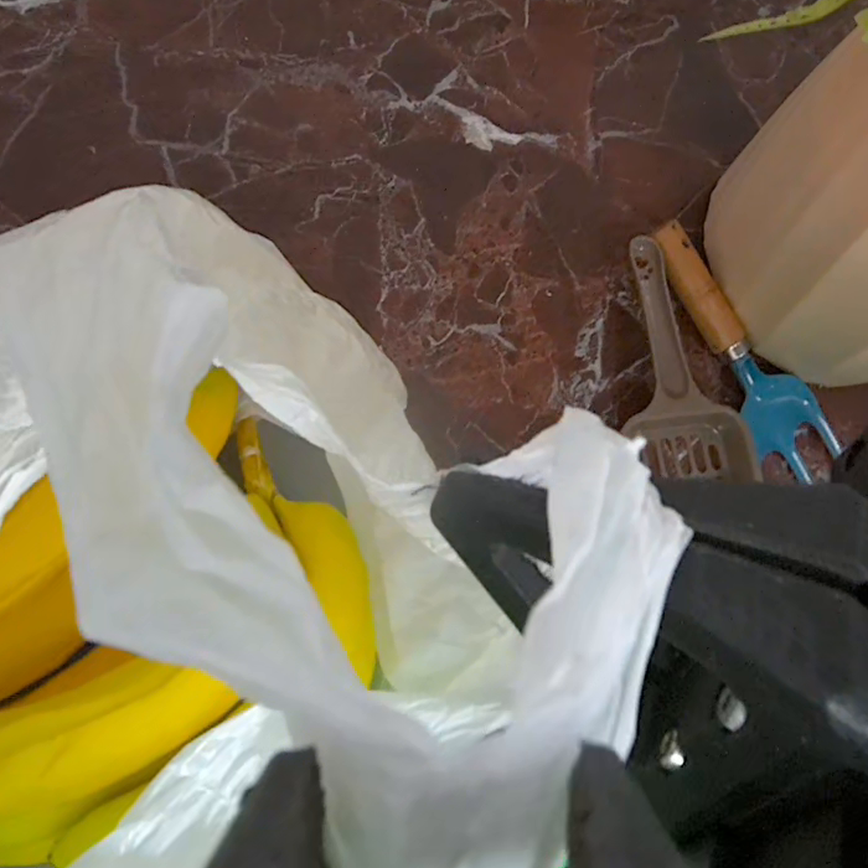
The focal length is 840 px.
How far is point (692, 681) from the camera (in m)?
0.16
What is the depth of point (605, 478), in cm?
13.4
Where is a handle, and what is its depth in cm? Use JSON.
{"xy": [698, 289], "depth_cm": 50.3}
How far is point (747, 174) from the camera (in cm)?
48.9
